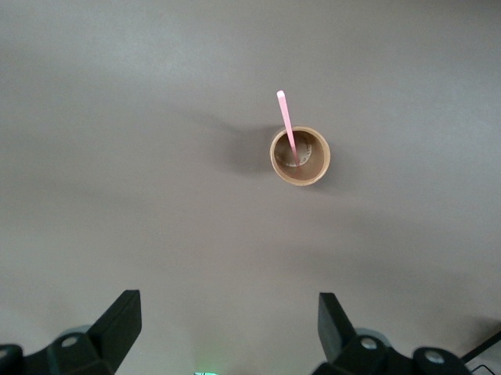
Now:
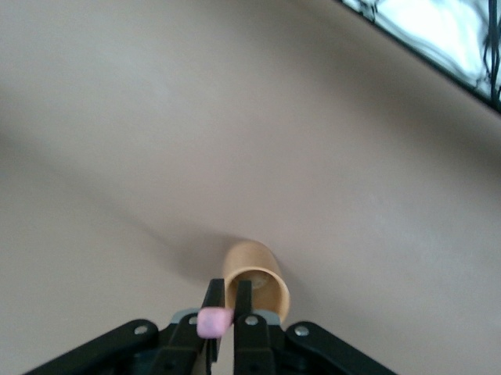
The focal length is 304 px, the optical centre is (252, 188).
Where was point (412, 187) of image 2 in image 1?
[426, 28]
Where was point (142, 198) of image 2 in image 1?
[186, 117]
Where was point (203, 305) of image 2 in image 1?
on the gripper
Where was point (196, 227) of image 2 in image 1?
[237, 128]
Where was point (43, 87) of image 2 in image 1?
[79, 50]
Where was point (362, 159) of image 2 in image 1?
[368, 17]
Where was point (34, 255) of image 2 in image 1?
[122, 189]
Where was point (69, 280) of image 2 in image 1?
[153, 201]
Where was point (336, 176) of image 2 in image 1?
[347, 43]
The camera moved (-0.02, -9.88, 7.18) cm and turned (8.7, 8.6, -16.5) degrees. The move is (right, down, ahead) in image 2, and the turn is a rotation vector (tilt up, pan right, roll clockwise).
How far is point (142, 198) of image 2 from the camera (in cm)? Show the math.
Same point in image 1: (186, 117)
Lens distortion: small
Without the rotation = (186, 117) rotated by (-8.7, -8.6, 16.5) degrees = (156, 140)
Shift in y = 140 - 198 = -58 px
Pixels from centre = 140 - 188 = -48 px
Depth = (focal length · move down - pixels from centre · move ahead) / shift = (304 · (-9.88) - (-48) · 7.18) / (-58) = (-3003.52 - (-344.64)) / (-58) = -2658.88 / (-58) = 45.8 cm
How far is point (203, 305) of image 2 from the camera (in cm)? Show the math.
Same point in image 1: it moves with the camera, so can't triangulate
Depth by eye ≈ 12.9 cm
